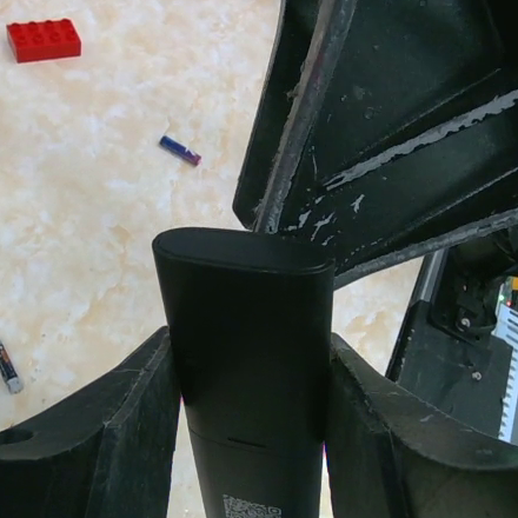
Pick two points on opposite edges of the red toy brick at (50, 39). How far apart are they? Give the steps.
True size ≈ 6.5 cm
Opposite edges: (10, 44), (78, 36)
Size in pixels = sqrt((78 - 10)^2 + (44 - 36)^2) = 68 px
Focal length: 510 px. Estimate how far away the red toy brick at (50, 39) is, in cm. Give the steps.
Distance = focal length * true size / size in pixels = 510 * 6.5 / 68 = 48.8 cm
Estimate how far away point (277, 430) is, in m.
0.13
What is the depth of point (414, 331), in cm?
50.7
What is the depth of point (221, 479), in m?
0.15
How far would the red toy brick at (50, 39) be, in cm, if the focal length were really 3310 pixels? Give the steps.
Distance = focal length * true size / size in pixels = 3310 * 6.5 / 68 = 316.4 cm
